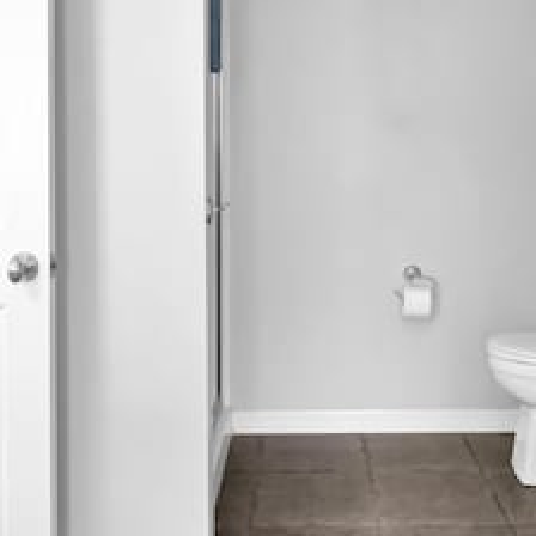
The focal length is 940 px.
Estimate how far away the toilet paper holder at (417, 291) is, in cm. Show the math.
Opposite edges: (416, 265), (416, 319)
Real size ≈ 21.2 cm
Apparent size = 319 − 265 = 54 px
Depth = focal length × real size / apparent size = 940 × 21.2 / 54 = 369.0 cm
